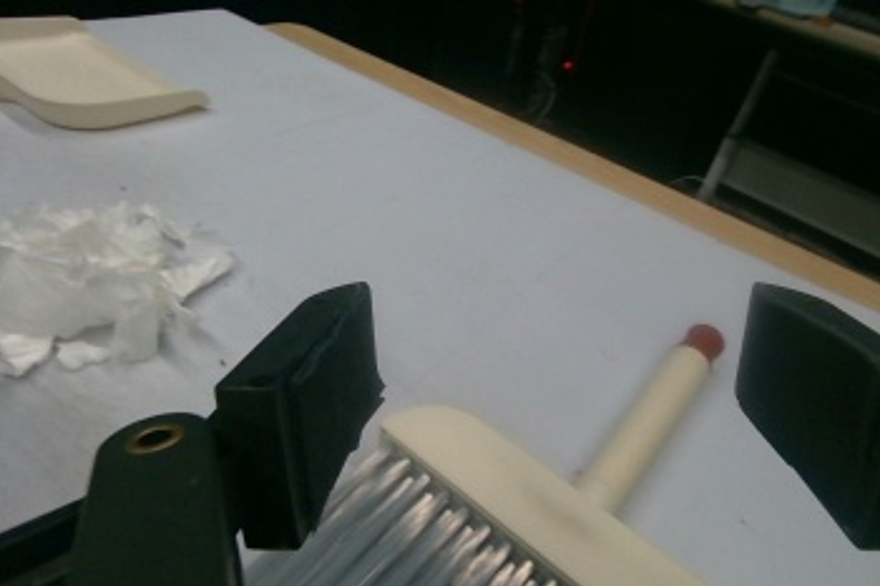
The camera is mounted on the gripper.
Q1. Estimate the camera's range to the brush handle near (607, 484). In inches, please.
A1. 9.3 in

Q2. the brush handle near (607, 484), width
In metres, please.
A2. 0.020 m

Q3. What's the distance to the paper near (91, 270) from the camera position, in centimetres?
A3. 24.4 cm

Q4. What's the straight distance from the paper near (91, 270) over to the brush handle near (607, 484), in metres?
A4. 0.248 m

